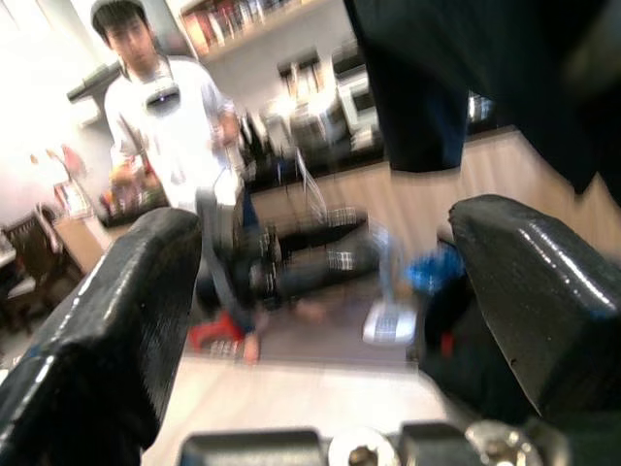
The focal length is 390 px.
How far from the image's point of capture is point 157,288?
0.228 ft

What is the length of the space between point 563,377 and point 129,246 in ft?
0.259

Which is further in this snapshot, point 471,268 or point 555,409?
point 471,268

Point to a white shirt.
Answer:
(166,116)

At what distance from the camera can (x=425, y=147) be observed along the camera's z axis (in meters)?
0.539

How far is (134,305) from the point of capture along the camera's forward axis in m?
0.062

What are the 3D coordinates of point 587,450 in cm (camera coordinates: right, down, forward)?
(3.6, 3.0, 5.1)

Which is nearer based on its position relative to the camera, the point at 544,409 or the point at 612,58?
the point at 544,409

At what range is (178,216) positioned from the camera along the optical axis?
8.7cm

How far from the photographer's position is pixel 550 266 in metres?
0.065

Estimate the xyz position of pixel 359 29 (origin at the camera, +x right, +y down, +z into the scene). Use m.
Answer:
(0.062, -0.228, 0.467)

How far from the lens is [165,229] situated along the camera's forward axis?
79mm

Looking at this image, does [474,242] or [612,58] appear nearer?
[474,242]

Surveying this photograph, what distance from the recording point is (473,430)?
53 mm

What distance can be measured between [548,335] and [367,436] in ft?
0.120

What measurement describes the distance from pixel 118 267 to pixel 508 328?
75 millimetres

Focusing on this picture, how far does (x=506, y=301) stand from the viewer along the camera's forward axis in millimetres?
77
